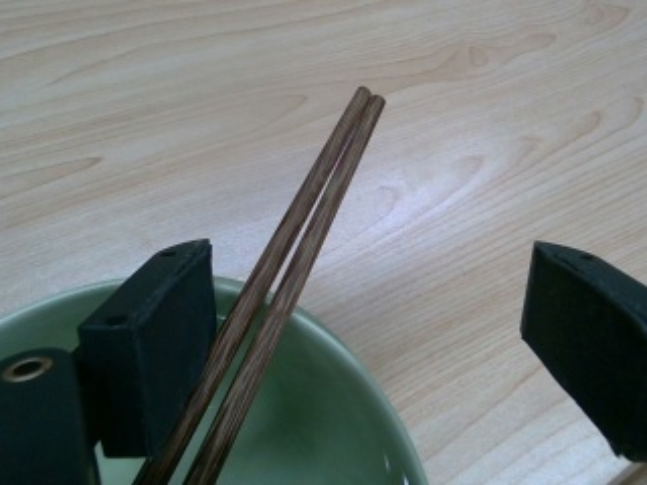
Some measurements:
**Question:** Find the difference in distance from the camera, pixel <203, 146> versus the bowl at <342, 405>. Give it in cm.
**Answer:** 8.9 centimetres

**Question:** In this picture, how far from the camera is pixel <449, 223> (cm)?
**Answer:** 19.9 centimetres

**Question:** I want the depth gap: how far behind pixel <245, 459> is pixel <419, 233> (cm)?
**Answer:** 5.5 centimetres

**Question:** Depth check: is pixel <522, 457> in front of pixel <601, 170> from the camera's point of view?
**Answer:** Yes

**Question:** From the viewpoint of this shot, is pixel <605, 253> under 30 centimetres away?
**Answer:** Yes

